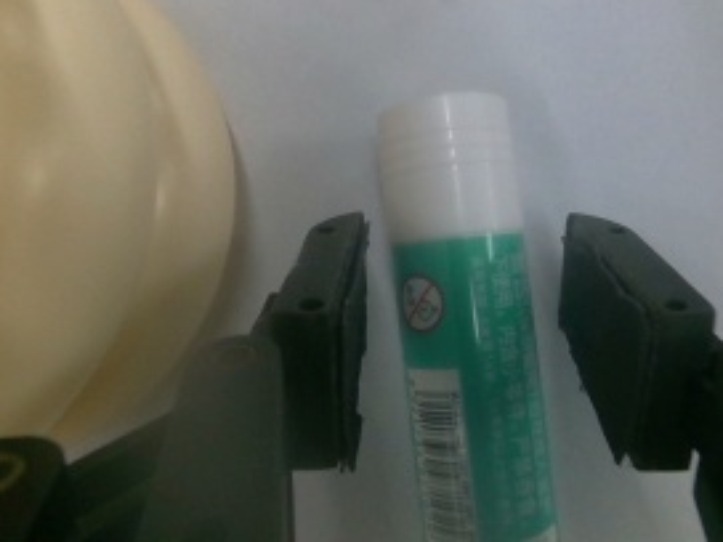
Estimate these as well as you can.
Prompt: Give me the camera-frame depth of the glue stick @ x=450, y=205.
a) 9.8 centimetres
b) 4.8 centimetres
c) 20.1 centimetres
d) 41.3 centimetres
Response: a

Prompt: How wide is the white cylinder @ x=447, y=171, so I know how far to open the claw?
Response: 2.4 centimetres.

